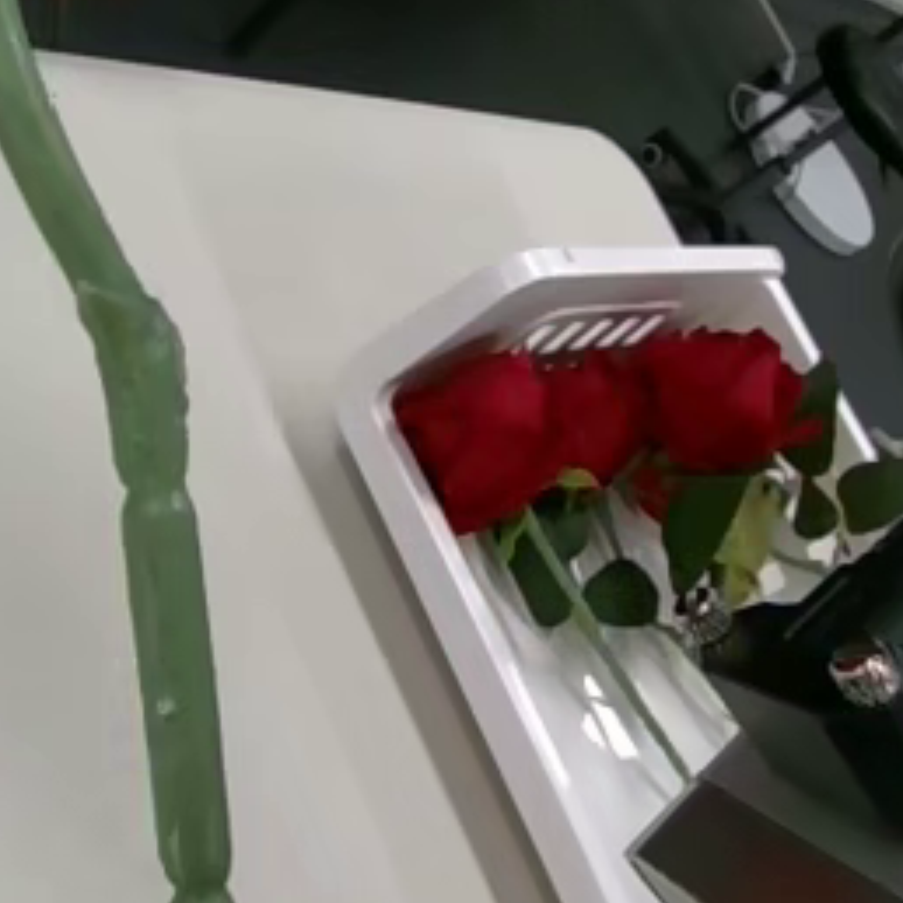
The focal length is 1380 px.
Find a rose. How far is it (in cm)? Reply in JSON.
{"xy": [701, 400], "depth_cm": 62.6}
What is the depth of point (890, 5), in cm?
445.6
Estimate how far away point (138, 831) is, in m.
0.46
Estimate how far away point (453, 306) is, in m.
0.57
